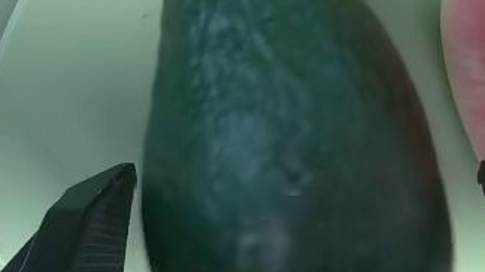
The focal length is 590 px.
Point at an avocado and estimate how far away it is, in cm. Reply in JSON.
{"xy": [296, 226], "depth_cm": 10.2}
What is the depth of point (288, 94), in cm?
10.2
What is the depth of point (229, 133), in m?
0.104
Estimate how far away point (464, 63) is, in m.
0.125
